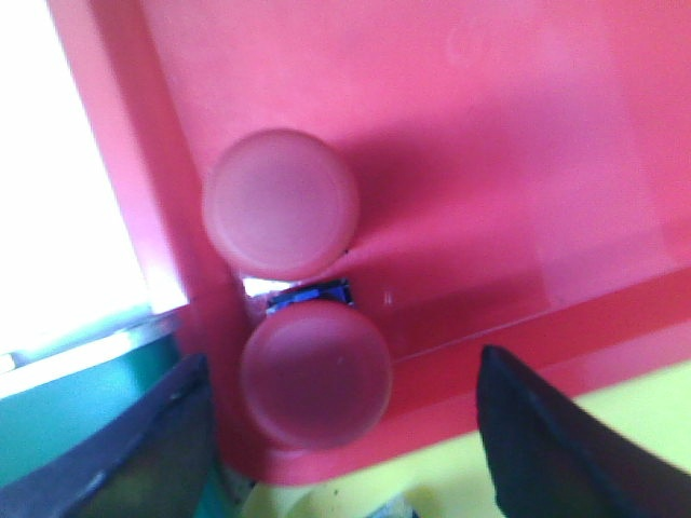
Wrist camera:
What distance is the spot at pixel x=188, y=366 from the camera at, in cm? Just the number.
10.5
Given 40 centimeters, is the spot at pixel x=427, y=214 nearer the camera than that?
Yes
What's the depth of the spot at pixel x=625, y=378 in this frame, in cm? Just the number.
18.2
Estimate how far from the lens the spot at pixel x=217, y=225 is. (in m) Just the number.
0.129
